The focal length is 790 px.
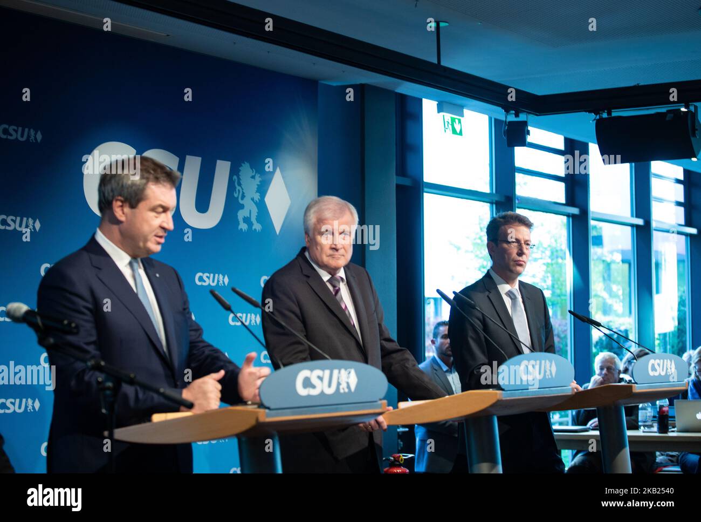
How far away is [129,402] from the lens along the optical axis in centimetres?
207

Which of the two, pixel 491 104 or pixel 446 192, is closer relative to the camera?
pixel 491 104

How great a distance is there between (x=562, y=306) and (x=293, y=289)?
7.07 metres

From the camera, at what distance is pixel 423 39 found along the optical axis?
5.73m

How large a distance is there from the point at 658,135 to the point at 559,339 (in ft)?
12.8

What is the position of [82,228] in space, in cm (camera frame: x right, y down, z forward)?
(-159, -19, 468)

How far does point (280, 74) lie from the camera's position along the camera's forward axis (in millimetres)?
5863

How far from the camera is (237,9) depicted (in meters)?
4.36

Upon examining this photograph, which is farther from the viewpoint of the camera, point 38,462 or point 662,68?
point 662,68

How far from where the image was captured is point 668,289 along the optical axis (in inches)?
443

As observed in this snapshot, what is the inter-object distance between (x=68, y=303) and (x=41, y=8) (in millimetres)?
2994

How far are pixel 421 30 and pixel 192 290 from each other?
2.41m

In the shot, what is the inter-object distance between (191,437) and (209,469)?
3662mm

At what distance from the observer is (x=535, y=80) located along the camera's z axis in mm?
6707

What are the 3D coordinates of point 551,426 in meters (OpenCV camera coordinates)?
(0.86, 0.71, 3.36)

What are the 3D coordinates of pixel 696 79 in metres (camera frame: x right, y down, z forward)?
(2.91, -1.53, 6.62)

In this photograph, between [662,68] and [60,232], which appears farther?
[662,68]

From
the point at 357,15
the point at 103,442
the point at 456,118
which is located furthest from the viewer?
the point at 456,118

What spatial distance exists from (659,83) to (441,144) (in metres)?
2.19

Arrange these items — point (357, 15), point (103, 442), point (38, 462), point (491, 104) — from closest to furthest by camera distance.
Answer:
point (103, 442), point (38, 462), point (357, 15), point (491, 104)

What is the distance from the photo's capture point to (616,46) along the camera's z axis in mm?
5840

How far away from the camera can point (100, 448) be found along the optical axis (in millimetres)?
2195

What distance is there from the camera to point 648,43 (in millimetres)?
5773
